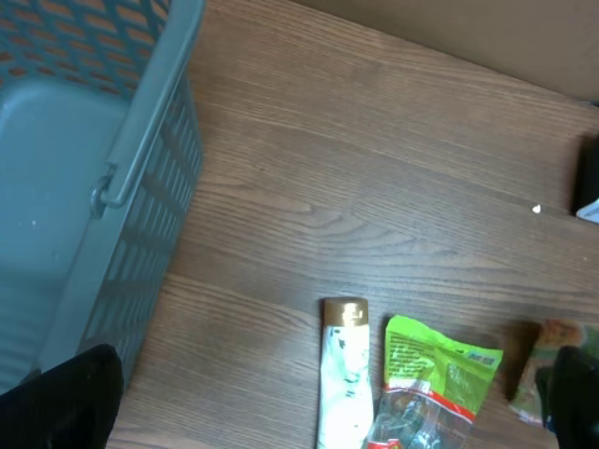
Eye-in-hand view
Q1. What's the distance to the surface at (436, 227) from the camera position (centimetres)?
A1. 48.7 centimeters

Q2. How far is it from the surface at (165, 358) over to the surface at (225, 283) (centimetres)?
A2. 10.1 centimeters

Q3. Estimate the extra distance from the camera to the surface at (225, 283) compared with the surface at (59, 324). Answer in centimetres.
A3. 24.9 centimeters

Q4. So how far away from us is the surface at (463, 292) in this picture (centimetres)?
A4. 47.6 centimeters

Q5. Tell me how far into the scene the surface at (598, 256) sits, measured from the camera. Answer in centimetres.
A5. 49.2 centimeters

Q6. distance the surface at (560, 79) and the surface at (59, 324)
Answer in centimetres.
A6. 59.8 centimeters

